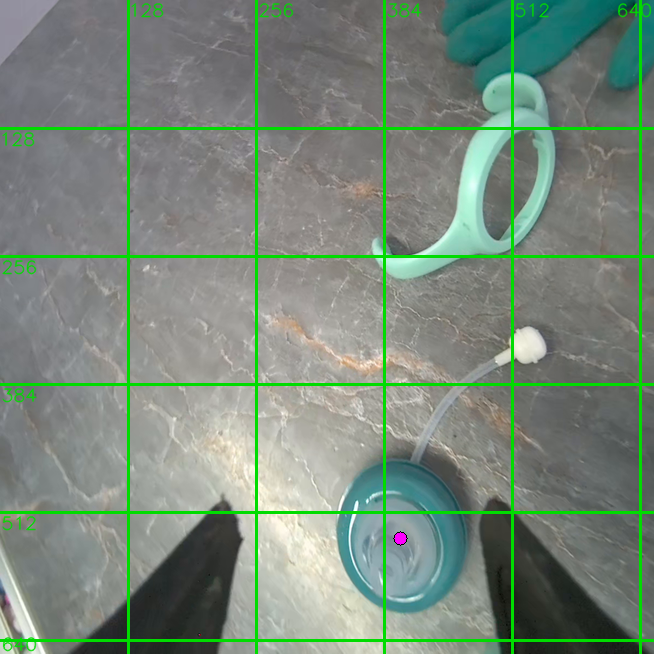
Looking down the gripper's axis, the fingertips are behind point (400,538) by 5.3 cm.
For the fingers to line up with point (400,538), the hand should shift 2.1 cm to the right.
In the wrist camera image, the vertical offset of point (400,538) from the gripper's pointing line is 8.3 cm down.
